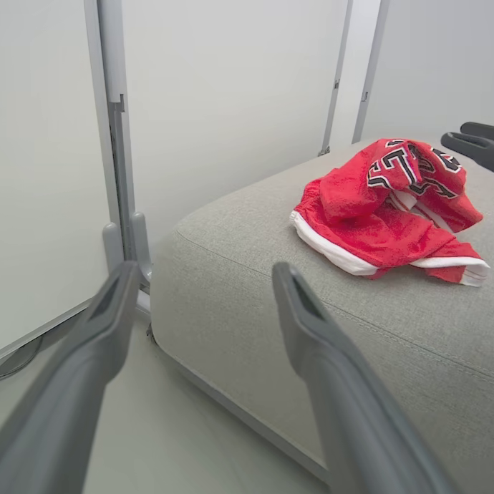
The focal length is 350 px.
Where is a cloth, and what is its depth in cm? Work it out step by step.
Location: (381, 212)
Endpoints: (300, 201), (481, 215)
Size in the image = √((481 - 300)² + (215 - 201)²) = 182 px
True size ≈ 21.9 cm
Distance from the camera = focal length × true size / size in the image = 350 × 21.9 / 182 = 42.1 cm
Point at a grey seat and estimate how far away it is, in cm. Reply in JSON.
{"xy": [477, 351], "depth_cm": 32.5}
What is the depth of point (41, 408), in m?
0.063
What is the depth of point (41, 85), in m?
0.572
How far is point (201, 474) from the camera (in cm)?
55.3
